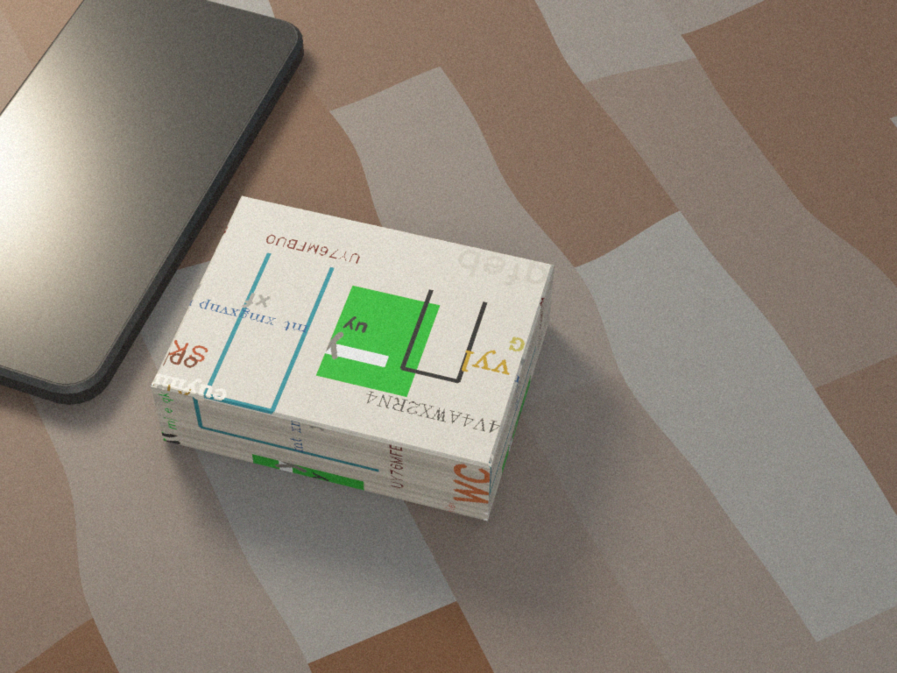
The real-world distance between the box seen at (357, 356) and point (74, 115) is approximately 13.6cm.
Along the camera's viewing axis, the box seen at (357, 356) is 42.2cm out.
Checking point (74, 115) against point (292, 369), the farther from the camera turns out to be point (74, 115).
